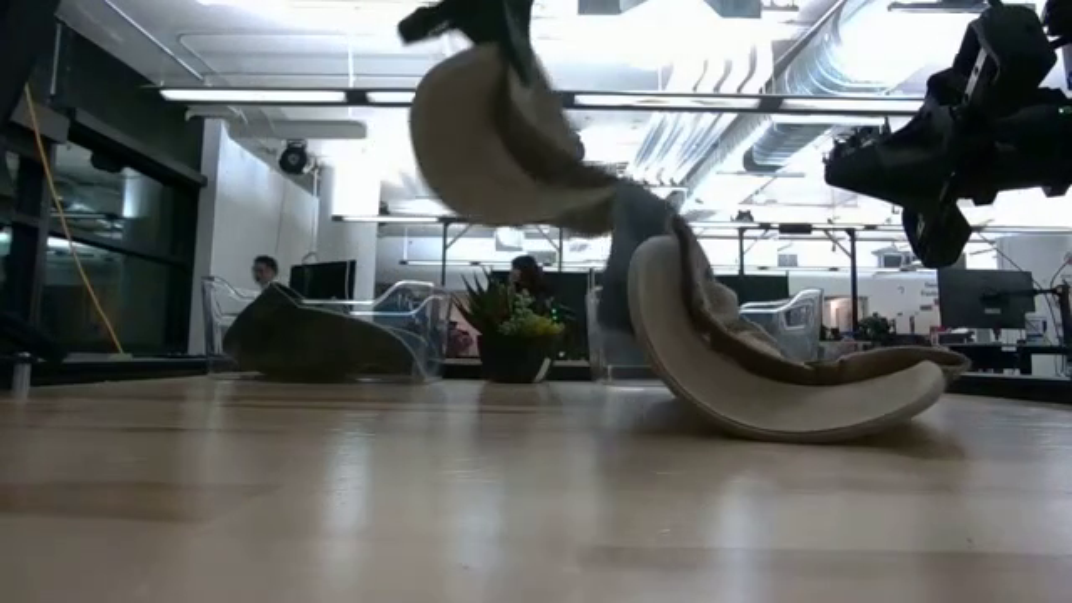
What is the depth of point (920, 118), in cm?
39.1
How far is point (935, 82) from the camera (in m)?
0.424
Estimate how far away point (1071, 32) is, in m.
0.373
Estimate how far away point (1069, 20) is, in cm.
37.4
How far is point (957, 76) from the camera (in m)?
0.407
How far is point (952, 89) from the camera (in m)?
0.410
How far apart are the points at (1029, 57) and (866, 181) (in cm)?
11.7
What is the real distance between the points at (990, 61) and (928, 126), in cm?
7.2
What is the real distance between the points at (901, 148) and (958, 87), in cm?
6.7
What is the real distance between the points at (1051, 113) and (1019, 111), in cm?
5.6
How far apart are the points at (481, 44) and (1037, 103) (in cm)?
40.9
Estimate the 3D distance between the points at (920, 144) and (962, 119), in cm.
3.0
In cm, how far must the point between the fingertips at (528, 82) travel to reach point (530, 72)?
0.9
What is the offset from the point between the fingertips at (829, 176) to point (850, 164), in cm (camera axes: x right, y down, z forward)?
0.9, -0.6, -1.2
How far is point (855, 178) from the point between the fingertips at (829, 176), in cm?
1.8
